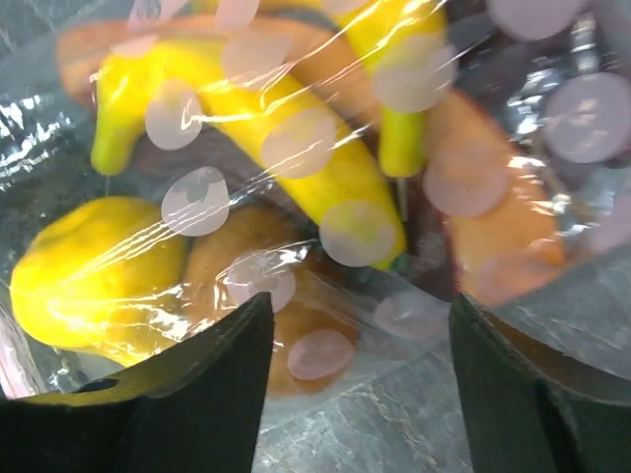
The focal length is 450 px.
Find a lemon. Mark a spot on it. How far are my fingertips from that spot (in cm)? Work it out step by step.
Where the fingertips would meet: at (361, 300), depth ≈ 15.0 cm
Lemon: at (98, 270), depth ≈ 16.8 cm
Ahead = object depth - fingertip depth = 16.8 - 15.0 = 1.8 cm
Right of the fingertips ≈ -9.9 cm
Down from the fingertips ≈ -0.9 cm
Straight-line distance = sqrt(ahead^2 + right^2 + down^2) = sqrt(1.8^2 + (-9.9)^2 + (-0.9)^2) = 10.1 cm
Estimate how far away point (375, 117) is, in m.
0.14
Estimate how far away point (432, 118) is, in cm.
13.9
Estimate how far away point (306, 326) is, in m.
0.17
